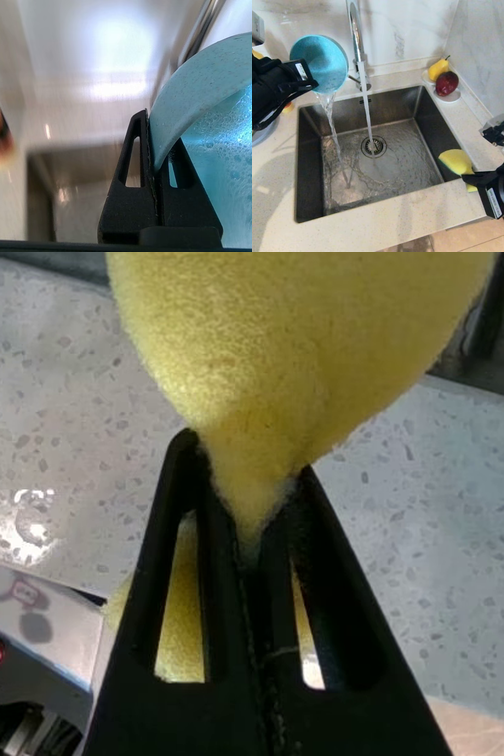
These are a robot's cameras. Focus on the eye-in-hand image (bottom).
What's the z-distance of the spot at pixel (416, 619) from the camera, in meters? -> I'd estimate 0.269 m.
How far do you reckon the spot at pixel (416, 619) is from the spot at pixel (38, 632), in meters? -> Close to 0.762 m.
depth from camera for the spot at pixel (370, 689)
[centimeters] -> The depth is 8.5 cm.
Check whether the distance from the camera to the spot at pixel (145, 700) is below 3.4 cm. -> no
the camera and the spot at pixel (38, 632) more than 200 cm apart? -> no
